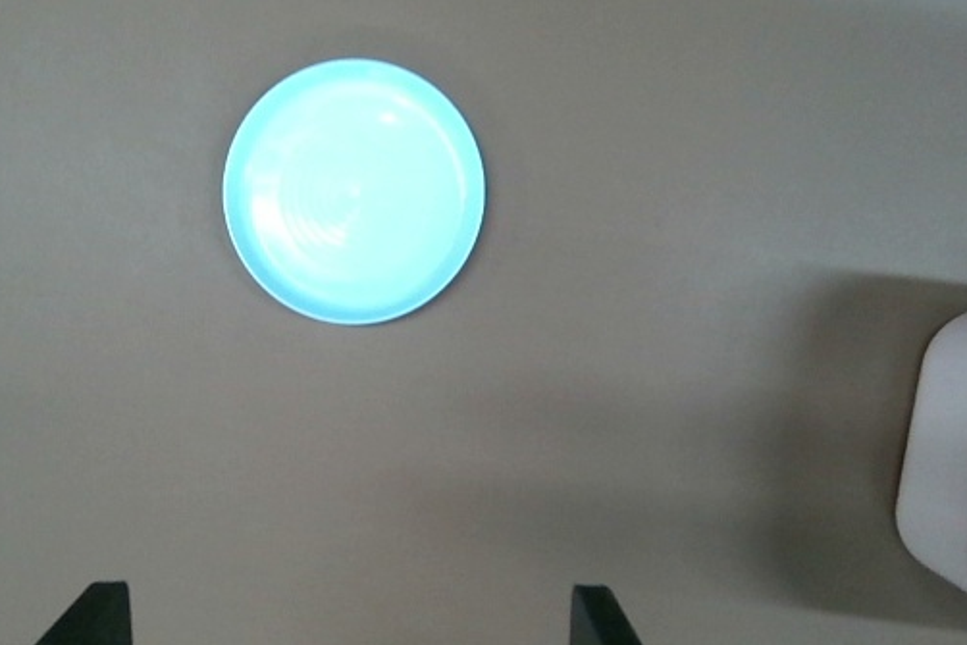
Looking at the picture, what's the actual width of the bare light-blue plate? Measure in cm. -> 18.7
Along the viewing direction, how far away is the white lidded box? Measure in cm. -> 47.8
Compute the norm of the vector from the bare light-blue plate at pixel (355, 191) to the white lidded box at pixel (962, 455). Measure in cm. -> 44.0
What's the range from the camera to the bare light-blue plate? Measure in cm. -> 54.1
